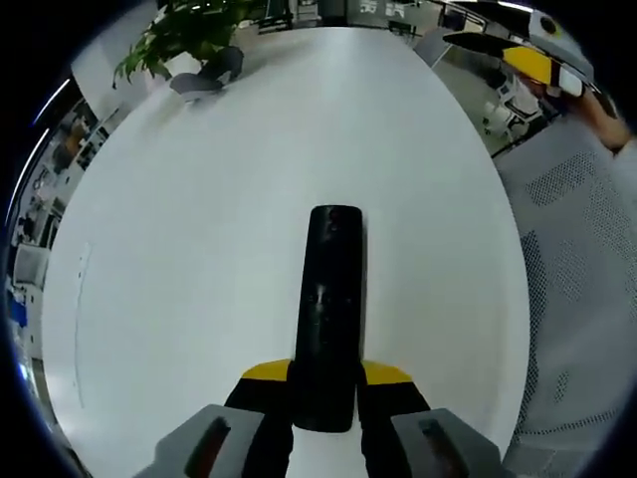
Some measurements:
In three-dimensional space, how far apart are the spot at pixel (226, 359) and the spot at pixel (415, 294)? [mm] 141 mm
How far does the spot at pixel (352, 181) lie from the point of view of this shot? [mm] 170 mm
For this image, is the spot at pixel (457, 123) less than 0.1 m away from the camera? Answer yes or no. No
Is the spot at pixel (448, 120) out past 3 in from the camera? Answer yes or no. Yes
